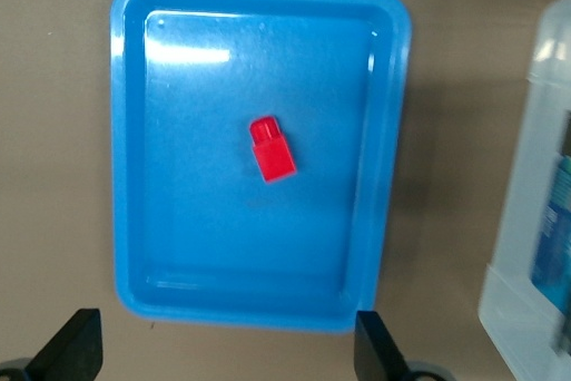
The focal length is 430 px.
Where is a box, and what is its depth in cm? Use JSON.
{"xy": [519, 269], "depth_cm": 39.3}
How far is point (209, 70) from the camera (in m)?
0.41
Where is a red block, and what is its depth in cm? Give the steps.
Pixel: (272, 146)
Edge pixels: (261, 117), (281, 178)
Size in pixels = sqrt((281 - 261)**2 + (178 - 117)**2) = 64 px
Physical size ~ 5.9 cm
Depth = focal length * physical size / size in pixels = 430 * 5.9 / 64 = 39.6 cm
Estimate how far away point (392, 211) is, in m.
0.44
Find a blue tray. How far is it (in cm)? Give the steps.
Pixel: (129, 124)
Edge pixels: (113, 147), (394, 162)
Size in pixels = sqrt((394 - 113)**2 + (162 - 147)**2) = 281 px
Physical size ~ 26.3 cm
Depth = focal length * physical size / size in pixels = 430 * 26.3 / 281 = 40.2 cm
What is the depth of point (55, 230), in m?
0.45
